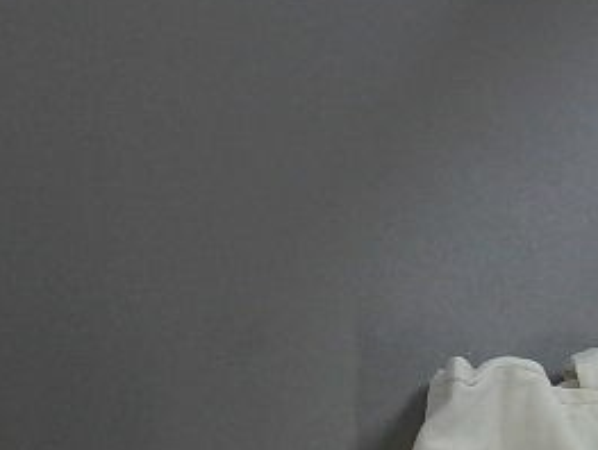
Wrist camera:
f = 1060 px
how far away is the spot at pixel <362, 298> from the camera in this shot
The camera sees the spot at pixel <362, 298> at a depth of 34.8 cm.
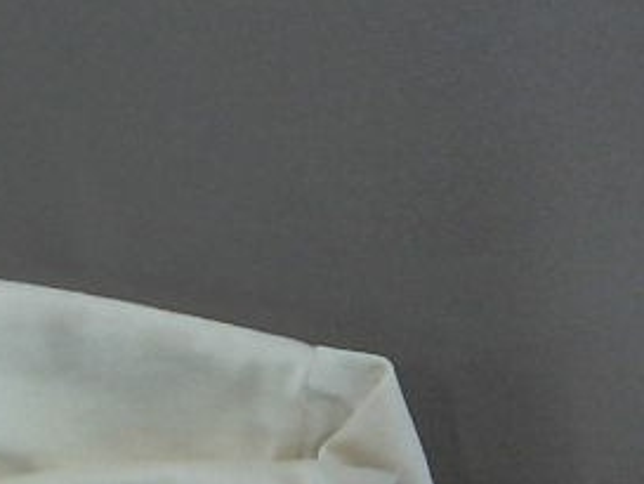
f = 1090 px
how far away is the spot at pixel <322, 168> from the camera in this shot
The camera sees the spot at pixel <322, 168> at a depth of 23.2 cm.
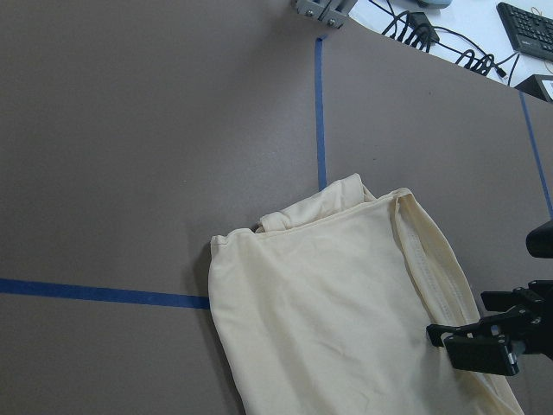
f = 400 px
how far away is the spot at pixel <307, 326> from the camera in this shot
The camera sees the spot at pixel <307, 326> at a depth of 35.3 cm.
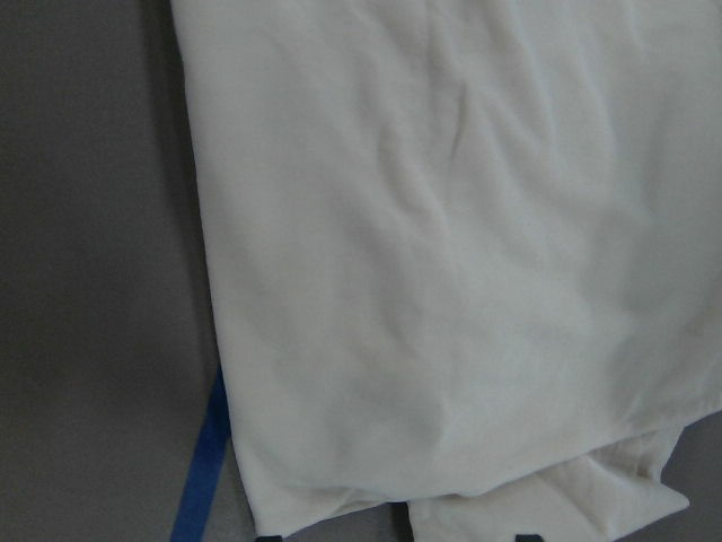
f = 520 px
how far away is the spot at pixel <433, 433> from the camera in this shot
The camera sees the spot at pixel <433, 433> at a depth of 18.1 cm.
